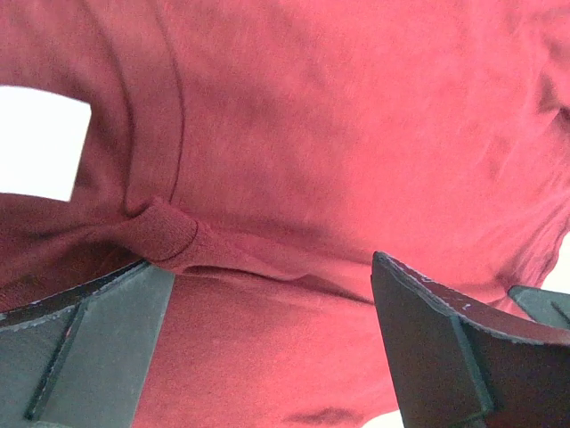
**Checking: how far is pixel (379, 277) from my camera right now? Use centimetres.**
13.4 centimetres

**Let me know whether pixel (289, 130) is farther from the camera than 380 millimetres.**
No

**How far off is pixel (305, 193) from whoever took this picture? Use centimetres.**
17.2 centimetres

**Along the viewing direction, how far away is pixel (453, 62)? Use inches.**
8.2 inches

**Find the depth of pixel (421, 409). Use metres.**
0.092 metres

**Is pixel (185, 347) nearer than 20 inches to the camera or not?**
Yes

